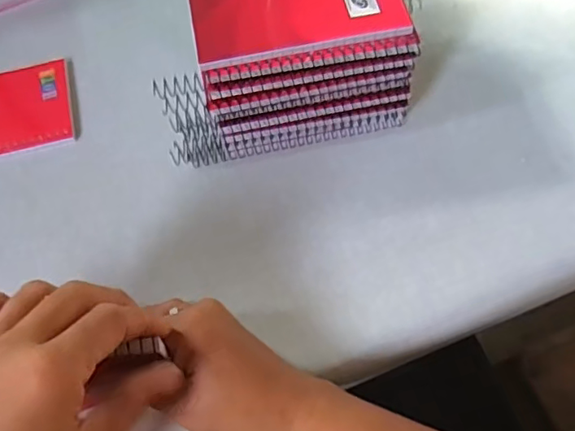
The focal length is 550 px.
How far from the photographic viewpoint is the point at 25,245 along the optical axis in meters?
0.368

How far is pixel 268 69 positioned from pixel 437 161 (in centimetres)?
14.5

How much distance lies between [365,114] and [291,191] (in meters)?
0.074

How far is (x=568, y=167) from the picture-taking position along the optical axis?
1.279ft

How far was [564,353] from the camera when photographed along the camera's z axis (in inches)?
37.38

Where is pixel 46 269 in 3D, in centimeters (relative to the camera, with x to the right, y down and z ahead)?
(-15.8, 3.5, 35.6)

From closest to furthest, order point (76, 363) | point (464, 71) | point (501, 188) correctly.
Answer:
1. point (76, 363)
2. point (501, 188)
3. point (464, 71)

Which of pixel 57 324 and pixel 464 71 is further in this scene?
pixel 464 71

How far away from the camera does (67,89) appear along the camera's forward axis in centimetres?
42.2

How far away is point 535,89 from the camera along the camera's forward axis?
1.377ft

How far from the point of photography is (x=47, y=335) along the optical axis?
22.4cm

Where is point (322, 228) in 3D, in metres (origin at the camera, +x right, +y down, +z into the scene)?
(0.023, 0.008, 0.375)

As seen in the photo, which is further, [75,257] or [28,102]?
[28,102]

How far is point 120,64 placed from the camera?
17.07 inches

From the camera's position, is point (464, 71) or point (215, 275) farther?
point (464, 71)

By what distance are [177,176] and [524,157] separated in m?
0.242

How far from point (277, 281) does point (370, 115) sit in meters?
0.132

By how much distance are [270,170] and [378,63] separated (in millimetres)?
104

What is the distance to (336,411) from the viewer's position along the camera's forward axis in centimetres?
29.6

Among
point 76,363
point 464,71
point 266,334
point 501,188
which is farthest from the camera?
point 464,71

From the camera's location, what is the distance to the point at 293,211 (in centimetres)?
37.8

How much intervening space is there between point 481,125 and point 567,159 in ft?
0.198

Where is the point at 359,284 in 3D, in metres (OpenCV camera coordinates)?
(0.045, 0.043, 0.360)
